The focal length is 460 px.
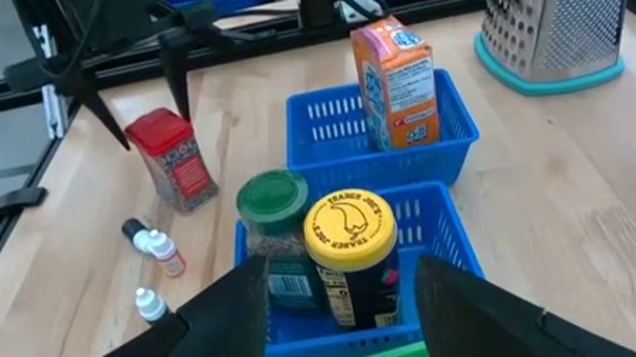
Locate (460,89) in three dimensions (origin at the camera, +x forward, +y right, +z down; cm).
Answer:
(51.2, 15.4, -9.6)

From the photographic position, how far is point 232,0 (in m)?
2.105

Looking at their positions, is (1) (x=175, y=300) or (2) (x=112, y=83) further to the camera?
(2) (x=112, y=83)

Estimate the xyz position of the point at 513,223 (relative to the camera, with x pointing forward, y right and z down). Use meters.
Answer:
(0.365, 0.152, 0.035)

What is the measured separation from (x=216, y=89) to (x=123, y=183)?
188 millimetres

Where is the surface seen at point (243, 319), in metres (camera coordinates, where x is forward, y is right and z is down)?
(0.076, -0.012, 0.024)

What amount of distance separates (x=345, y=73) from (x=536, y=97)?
220 millimetres

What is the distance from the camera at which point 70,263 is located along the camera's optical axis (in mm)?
416

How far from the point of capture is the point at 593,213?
0.360m

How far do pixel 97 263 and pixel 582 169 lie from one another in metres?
0.431

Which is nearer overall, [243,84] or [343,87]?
[343,87]

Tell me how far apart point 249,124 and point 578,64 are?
34.4 centimetres

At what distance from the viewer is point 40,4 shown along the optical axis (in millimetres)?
587

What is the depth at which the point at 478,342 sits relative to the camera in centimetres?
7.7

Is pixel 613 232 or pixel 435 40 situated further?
pixel 435 40

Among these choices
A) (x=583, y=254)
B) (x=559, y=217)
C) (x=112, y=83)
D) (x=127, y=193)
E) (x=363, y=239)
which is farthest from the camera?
(x=112, y=83)

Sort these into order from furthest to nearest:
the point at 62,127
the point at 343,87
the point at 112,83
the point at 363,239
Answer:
the point at 112,83, the point at 62,127, the point at 343,87, the point at 363,239

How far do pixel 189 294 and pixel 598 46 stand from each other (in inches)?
17.43

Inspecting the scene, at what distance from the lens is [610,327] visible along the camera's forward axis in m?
0.291

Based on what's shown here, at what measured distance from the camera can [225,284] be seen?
85mm

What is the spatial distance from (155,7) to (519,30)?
34.6 centimetres

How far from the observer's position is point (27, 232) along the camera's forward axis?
46.1 centimetres

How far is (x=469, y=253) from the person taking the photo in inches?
10.93
